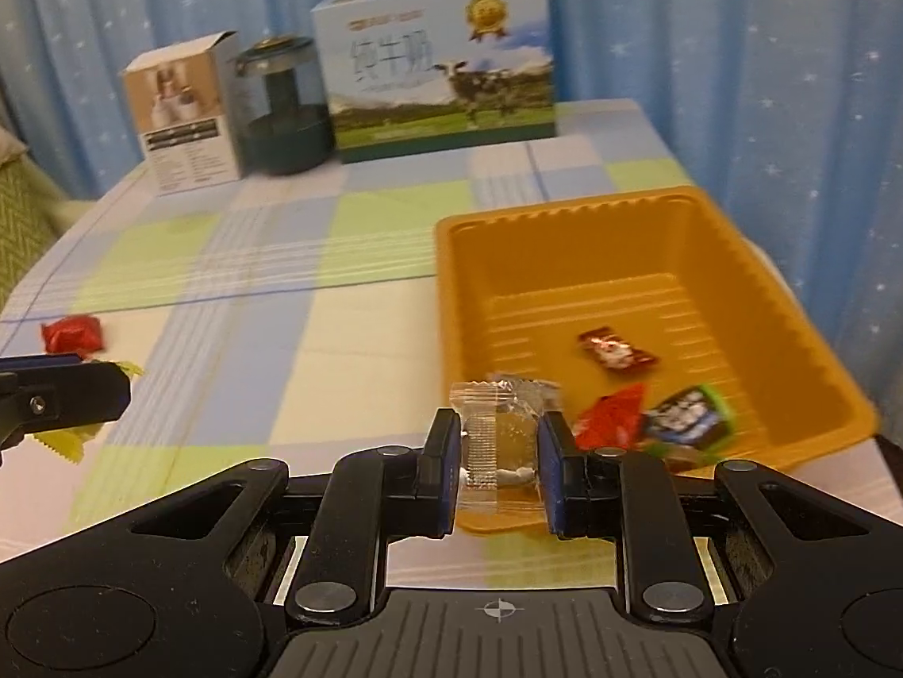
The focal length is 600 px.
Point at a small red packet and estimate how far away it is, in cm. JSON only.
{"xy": [612, 423], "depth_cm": 29.9}
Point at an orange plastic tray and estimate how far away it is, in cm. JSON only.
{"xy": [656, 266], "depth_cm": 47.7}
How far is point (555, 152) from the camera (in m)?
0.693
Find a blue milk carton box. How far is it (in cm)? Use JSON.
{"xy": [440, 65], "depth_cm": 66.9}
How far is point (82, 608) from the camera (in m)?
0.046
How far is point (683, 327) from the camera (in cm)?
42.6
